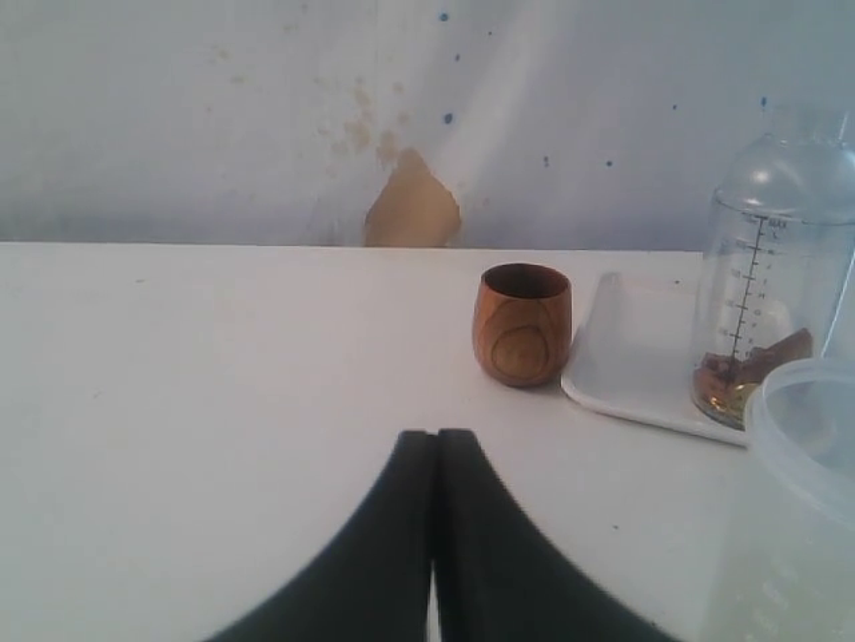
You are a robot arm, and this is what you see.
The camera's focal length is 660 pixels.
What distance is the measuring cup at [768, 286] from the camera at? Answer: About 34.6 centimeters
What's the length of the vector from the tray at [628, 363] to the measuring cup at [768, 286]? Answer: About 12.2 centimeters
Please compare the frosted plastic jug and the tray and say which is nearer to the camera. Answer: The frosted plastic jug
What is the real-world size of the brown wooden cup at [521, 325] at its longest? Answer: About 8.6 centimeters
